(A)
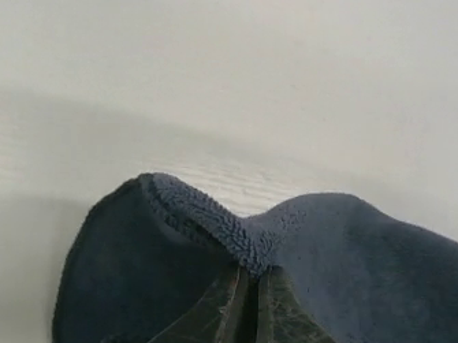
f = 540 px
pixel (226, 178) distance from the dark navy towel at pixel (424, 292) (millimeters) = 146
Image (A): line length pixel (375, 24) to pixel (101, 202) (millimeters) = 220
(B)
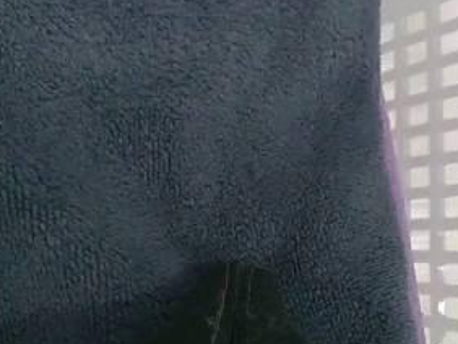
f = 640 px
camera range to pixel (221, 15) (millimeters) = 141
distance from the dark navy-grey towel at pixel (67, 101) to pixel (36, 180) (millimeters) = 17
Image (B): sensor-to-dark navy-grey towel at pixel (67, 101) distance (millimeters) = 126
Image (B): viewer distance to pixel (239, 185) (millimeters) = 141
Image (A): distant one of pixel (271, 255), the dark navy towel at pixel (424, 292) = dark navy towel at pixel (424, 292)
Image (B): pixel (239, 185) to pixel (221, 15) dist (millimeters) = 37
